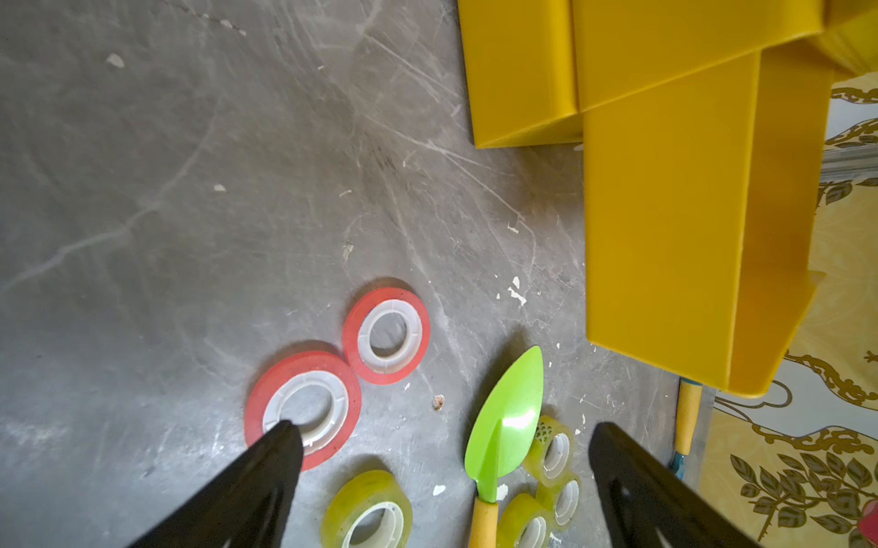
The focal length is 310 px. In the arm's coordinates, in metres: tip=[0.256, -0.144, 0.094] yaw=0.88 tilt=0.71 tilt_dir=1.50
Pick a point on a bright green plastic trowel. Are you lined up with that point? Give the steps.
Bright green plastic trowel: pixel (504, 429)
Going straight down, the gripper lands at: (350, 356)
Error right in the picture ~ 0.121 m
Error up in the picture ~ -0.083 m
Picture right, in the arm's axes = (cos(yaw), sin(yaw)) = (cos(0.88), sin(0.88)) = (0.637, 0.771)
Picture up, in the arm's axes = (-sin(yaw), cos(yaw)) = (-0.771, 0.637)
Move = error right * picture right + error up * picture up = 0.121 * (0.637, 0.771) + (-0.083) * (-0.771, 0.637) = (0.141, 0.040) m
Target = tip + move = (0.256, -0.144) + (0.141, 0.040) = (0.397, -0.104) m
Length of the move = sqrt(0.141**2 + 0.040**2) = 0.147 m
Lined up (within 0.02 m)? 0.147 >= 0.02, so no
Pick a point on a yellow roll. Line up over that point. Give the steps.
Yellow roll: pixel (373, 492)
Going straight down, the gripper lands at: (350, 356)
Error right in the picture ~ 0.008 m
Error up in the picture ~ -0.073 m
Picture right, in the arm's axes = (cos(yaw), sin(yaw)) = (cos(0.88), sin(0.88)) = (0.637, 0.771)
Picture up, in the arm's axes = (-sin(yaw), cos(yaw)) = (-0.771, 0.637)
Move = error right * picture right + error up * picture up = 0.008 * (0.637, 0.771) + (-0.073) * (-0.771, 0.637) = (0.061, -0.040) m
Target = tip + move = (0.256, -0.144) + (0.061, -0.040) = (0.317, -0.184) m
Length of the move = sqrt(0.061**2 + (-0.040)**2) = 0.073 m
Already lined up (within 0.02 m)? 0.073 >= 0.02, so no
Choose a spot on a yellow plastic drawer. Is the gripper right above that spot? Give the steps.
Yellow plastic drawer: pixel (702, 153)
Going straight down, the gripper lands at: (350, 356)
Error right in the picture ~ 0.088 m
Error up in the picture ~ 0.086 m
Picture right, in the arm's axes = (cos(yaw), sin(yaw)) = (cos(0.88), sin(0.88)) = (0.637, 0.771)
Picture up, in the arm's axes = (-sin(yaw), cos(yaw)) = (-0.771, 0.637)
Move = error right * picture right + error up * picture up = 0.088 * (0.637, 0.771) + 0.086 * (-0.771, 0.637) = (-0.010, 0.123) m
Target = tip + move = (0.256, -0.144) + (-0.010, 0.123) = (0.246, -0.021) m
Length of the move = sqrt((-0.010)**2 + 0.123**2) = 0.123 m
Lined up (within 0.02 m)? 0.123 >= 0.02, so no
